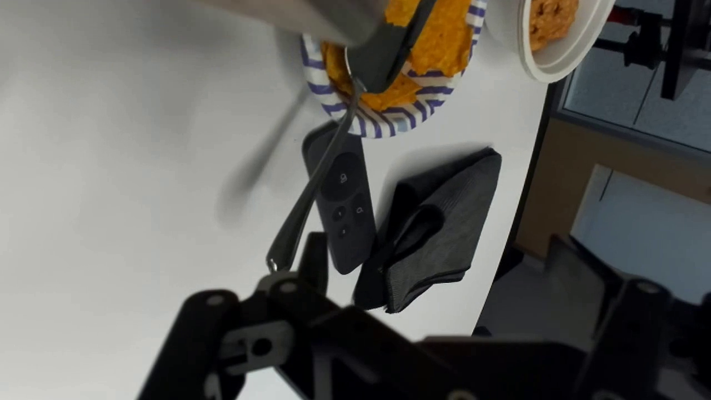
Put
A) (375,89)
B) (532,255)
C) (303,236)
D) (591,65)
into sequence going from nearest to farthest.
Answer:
(375,89) → (303,236) → (591,65) → (532,255)

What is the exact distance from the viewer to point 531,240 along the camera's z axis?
112.83 inches

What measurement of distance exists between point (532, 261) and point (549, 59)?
2.876 meters

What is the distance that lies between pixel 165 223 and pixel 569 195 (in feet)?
8.621

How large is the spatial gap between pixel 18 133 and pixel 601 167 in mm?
2544

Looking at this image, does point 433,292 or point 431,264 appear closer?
point 431,264

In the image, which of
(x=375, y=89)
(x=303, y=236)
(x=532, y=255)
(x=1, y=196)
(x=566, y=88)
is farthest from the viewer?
(x=532, y=255)

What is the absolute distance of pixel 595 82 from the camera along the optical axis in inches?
80.81

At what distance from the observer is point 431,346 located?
0.092 m

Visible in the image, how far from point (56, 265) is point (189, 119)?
98mm

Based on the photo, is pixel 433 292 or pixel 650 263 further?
pixel 650 263

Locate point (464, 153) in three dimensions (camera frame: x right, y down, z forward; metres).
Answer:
(0.105, -0.048, 0.407)

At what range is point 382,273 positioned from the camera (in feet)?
1.269

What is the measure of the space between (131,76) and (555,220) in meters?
2.815

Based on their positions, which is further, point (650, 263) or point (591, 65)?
point (650, 263)

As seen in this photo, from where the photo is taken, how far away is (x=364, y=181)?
31.7cm

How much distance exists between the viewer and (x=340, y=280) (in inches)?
14.33

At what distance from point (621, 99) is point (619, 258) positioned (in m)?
1.004

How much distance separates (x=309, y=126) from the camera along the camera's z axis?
10.54 inches

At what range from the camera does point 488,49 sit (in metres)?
0.358

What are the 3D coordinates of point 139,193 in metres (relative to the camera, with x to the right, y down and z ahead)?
(-0.116, -0.004, 0.215)

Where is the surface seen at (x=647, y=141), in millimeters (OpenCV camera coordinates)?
(1425, -293, 2011)

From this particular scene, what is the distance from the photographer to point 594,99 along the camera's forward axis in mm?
2096
